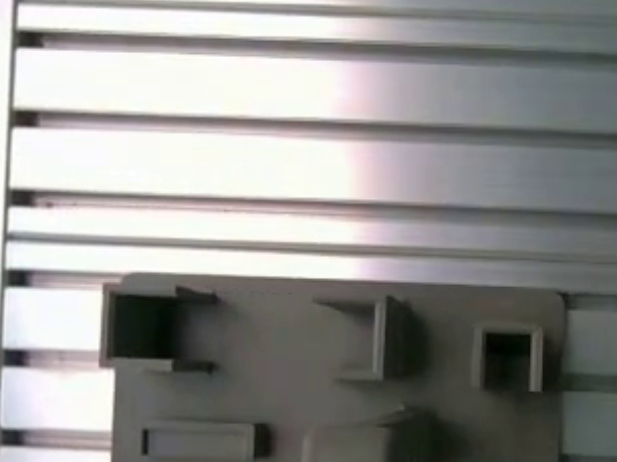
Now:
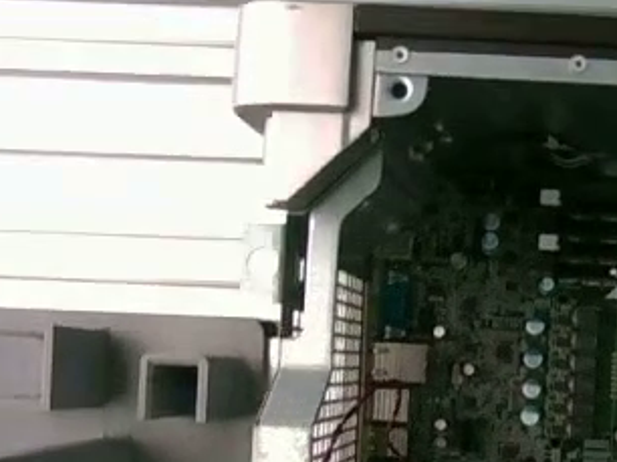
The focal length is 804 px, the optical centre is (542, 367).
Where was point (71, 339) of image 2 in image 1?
[394, 309]
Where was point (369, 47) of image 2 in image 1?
out of view
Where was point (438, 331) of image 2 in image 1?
out of view
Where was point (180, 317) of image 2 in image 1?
[482, 289]
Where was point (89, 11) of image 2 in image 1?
out of view
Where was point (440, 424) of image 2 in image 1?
out of view
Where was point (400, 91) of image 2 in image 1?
out of view
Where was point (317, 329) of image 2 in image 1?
out of view
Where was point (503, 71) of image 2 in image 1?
out of view
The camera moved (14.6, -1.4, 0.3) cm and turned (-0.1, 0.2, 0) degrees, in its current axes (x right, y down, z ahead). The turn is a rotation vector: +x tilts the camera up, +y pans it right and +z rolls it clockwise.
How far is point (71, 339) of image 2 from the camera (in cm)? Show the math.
Match in image 1: (394, 309)
Lens distortion: small
With the camera's turn undone = (394, 309) rotated by (0.1, -0.2, 0) degrees = (391, 308)
Parallax in x = 391 - 71 = 320 px
Pixels from centre = 391 - 542 = -151 px
Depth = (focal length * move right - pixels from centre * move ahead) / parallax = (804 * 14.6 - (-151) * 0.3) / 320 = (11738.4 - (-45.3)) / 320 = 11783.7 / 320 = 36.8 cm
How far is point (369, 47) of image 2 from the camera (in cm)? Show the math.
Match in image 1: out of view, so can't triangulate
Estimated depth ≈ 22.4 cm
